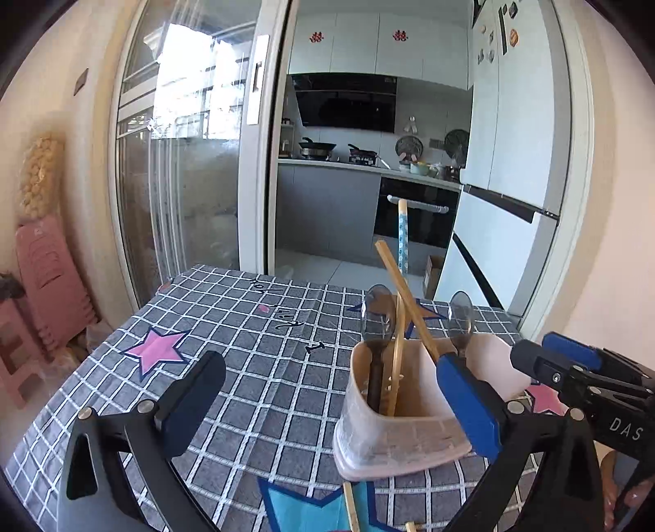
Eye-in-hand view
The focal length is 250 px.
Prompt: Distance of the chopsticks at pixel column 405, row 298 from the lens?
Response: It's roughly 19.0 cm from the lens.

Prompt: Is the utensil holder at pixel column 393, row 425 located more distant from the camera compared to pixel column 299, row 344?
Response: no

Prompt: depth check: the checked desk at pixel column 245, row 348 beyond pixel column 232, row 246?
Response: no

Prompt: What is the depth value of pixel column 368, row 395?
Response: Close to 19.3 cm.

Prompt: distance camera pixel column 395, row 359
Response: It's 19.5 cm away.

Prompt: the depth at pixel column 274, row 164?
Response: Its depth is about 50.6 cm.

